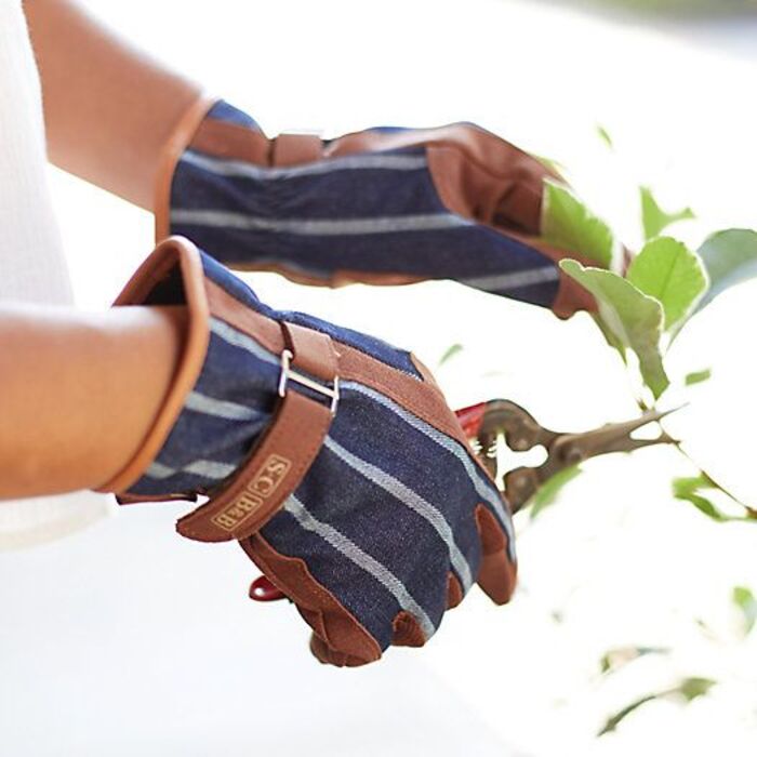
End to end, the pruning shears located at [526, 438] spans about 0.21 m.
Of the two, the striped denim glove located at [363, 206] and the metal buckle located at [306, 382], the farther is the striped denim glove.
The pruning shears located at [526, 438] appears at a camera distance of 0.98 m.
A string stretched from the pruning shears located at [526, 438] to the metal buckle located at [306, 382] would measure 0.17 m.
